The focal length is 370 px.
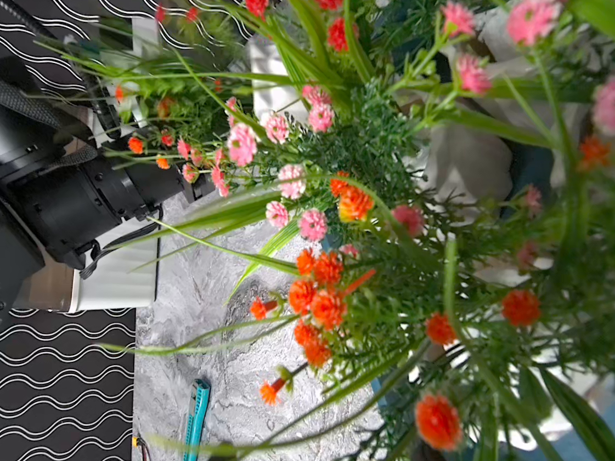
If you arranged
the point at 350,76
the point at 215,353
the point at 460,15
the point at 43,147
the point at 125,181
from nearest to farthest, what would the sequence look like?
the point at 460,15
the point at 350,76
the point at 43,147
the point at 125,181
the point at 215,353

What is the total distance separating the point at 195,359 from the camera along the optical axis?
0.528 m

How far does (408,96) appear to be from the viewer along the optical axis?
4.83 inches

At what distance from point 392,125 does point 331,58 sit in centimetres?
3.4

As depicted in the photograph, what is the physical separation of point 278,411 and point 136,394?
17.77 inches

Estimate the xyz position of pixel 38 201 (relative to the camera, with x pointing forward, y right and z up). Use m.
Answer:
(0.310, -0.215, 0.021)

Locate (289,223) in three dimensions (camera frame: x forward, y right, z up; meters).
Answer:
(0.156, -0.007, 0.002)

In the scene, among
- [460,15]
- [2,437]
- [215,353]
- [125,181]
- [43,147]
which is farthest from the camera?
[2,437]

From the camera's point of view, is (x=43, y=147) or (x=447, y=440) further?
(x=43, y=147)

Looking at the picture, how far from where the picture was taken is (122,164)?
329 mm

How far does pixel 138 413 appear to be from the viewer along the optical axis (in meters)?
0.678

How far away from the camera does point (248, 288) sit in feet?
1.448

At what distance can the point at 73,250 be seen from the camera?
0.335 m

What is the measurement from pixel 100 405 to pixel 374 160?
2.664 ft

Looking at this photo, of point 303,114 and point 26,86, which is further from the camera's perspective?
point 26,86

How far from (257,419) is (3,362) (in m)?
0.544

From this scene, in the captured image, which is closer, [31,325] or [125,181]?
[125,181]

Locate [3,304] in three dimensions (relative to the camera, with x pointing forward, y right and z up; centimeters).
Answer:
(28.9, -22.9, -5.3)

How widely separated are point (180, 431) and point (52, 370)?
0.335 metres

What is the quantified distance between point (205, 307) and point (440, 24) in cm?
48.5

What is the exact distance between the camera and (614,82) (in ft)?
0.241

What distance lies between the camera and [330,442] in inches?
12.35

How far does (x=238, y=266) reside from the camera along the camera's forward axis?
0.469 meters
